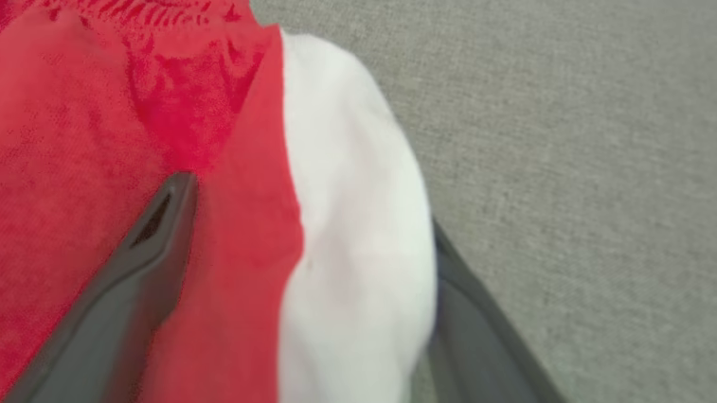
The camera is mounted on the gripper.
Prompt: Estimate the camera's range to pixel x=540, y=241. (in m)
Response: 0.141

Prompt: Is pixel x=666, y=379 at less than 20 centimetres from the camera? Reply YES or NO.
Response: YES

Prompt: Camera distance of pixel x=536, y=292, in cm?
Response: 13.4

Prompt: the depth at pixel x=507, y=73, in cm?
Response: 17.3

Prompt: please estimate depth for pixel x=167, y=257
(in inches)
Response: 3.2

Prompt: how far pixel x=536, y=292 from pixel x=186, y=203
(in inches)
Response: 3.8

